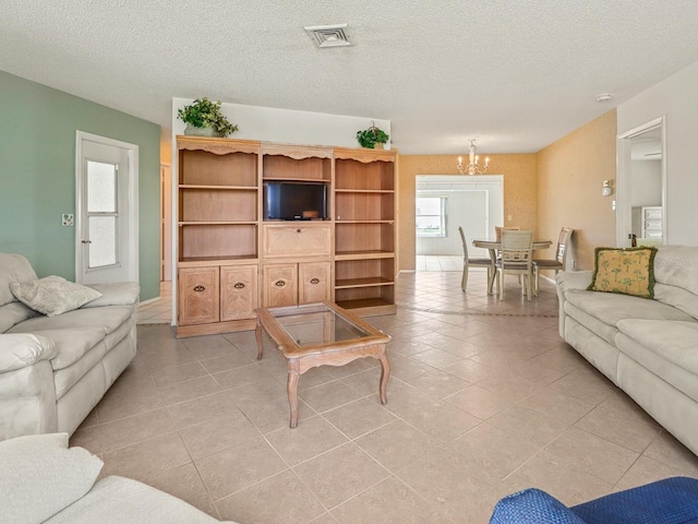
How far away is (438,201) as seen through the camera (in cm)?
1268

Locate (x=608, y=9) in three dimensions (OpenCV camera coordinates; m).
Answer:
(1.68, -1.63, 2.43)

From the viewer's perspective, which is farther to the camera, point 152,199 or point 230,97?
point 152,199

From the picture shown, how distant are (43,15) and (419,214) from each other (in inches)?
442

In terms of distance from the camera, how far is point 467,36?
277 centimetres

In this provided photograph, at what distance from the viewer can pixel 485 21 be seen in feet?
8.40

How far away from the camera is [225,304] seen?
3.89 m

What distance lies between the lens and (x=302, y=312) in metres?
3.19

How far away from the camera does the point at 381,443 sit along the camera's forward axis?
195 centimetres

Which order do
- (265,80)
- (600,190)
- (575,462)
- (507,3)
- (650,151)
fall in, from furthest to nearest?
(650,151), (600,190), (265,80), (507,3), (575,462)

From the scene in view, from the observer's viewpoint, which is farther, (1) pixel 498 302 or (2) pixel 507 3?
(1) pixel 498 302

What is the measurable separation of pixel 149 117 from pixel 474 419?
16.6ft

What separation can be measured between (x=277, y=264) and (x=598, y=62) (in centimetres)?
352

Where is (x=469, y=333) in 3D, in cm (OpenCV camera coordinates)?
(124, 73, 385)

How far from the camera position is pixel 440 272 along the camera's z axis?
8.48m

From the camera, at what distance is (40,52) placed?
3.01 meters

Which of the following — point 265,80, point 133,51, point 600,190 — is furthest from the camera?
point 600,190

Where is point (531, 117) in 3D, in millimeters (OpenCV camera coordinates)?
(2413, -1909, 4961)

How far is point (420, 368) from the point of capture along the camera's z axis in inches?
116

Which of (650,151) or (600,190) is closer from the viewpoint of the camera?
(600,190)

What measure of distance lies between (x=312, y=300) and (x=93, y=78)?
3027 mm

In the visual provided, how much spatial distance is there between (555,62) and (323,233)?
8.89 feet

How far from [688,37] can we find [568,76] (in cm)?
87
